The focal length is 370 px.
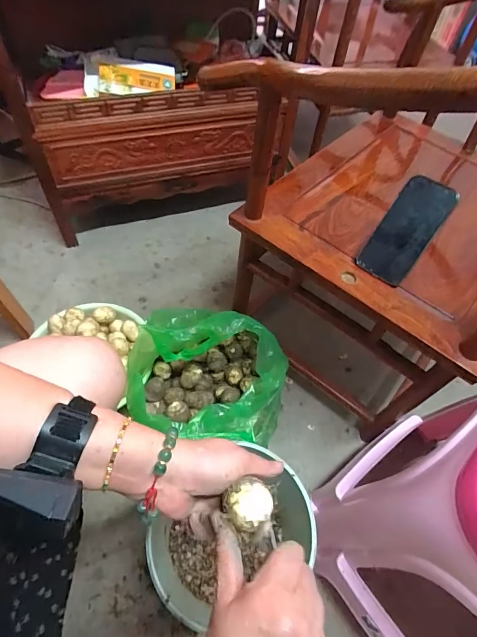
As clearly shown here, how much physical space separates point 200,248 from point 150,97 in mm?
422

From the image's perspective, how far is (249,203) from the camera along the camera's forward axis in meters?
0.61

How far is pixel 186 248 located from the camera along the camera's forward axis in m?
1.14

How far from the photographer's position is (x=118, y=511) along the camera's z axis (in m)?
0.73

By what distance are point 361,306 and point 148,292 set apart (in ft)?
2.08

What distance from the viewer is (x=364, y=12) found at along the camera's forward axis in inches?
48.96

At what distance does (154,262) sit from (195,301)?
177 mm

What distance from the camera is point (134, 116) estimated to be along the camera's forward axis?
0.88m

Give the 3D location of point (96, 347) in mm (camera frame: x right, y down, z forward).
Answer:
(-154, 31, 402)

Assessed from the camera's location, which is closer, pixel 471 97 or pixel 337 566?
pixel 471 97

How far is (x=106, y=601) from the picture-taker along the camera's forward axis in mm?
641

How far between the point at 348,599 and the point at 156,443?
50.9 centimetres

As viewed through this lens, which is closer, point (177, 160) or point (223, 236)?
point (177, 160)

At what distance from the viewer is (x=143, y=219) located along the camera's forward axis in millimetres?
1179

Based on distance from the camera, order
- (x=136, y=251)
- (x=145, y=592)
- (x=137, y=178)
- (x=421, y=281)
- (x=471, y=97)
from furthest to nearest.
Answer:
(x=136, y=251) > (x=137, y=178) > (x=145, y=592) > (x=421, y=281) > (x=471, y=97)

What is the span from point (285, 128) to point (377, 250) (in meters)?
0.61

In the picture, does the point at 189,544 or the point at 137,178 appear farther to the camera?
the point at 137,178

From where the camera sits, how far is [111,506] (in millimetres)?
732

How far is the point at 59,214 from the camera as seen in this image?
970 mm

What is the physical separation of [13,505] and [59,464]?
0.04 metres

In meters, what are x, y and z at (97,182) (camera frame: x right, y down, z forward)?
(-0.370, -0.357, 0.973)

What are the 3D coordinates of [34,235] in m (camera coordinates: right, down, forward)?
(-0.610, -0.247, 1.106)

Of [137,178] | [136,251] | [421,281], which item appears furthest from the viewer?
[136,251]
